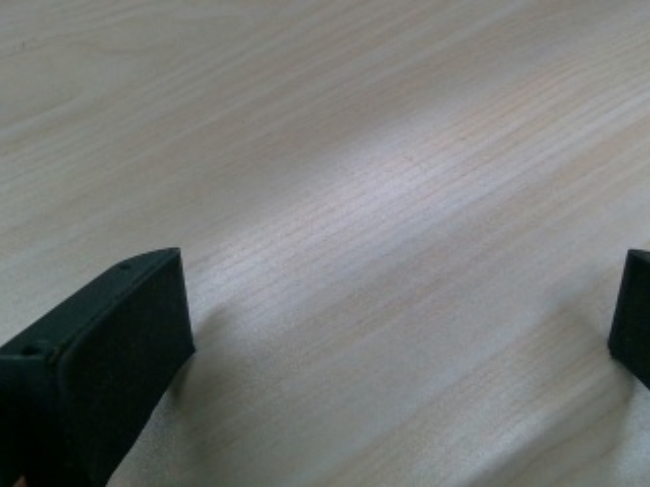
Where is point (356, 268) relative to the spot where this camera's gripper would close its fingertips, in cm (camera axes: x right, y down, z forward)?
(-1.1, -0.1, -0.5)

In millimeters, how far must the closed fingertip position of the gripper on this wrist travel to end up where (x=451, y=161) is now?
35

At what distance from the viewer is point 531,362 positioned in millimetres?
94

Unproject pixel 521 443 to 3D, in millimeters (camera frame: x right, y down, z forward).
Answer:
(40, 41, 88)

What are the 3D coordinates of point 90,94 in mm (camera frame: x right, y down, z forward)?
(-70, -45, 138)

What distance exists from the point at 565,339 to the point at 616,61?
3.66 inches

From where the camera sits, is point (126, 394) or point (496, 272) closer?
point (126, 394)

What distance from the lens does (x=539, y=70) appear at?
13.0 centimetres

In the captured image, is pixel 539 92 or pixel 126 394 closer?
pixel 126 394

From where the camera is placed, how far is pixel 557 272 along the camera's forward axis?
0.10m

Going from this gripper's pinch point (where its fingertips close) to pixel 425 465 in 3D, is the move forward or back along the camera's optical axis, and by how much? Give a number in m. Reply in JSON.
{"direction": "back", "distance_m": 0.025}

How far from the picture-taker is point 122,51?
0.14m

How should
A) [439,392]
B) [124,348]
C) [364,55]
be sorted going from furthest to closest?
[364,55] → [439,392] → [124,348]

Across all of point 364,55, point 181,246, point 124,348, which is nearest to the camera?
point 124,348

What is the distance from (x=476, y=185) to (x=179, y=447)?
9.3 cm

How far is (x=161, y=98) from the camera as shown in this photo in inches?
5.33

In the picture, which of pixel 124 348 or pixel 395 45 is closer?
pixel 124 348

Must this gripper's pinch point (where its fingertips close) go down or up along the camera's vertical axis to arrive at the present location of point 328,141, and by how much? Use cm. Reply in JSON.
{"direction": "up", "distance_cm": 3.6}

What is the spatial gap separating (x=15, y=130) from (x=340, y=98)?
9.4 centimetres

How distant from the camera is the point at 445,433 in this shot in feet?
0.29

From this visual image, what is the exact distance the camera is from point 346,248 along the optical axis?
110mm

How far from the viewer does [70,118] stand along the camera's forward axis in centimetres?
13.4

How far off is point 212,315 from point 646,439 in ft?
0.32

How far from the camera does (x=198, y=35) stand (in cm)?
14.6

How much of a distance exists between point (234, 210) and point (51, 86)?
75mm

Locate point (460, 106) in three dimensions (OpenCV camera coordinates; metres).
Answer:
(0.040, -0.040, 0.127)

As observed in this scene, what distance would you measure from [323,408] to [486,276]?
4.8 cm
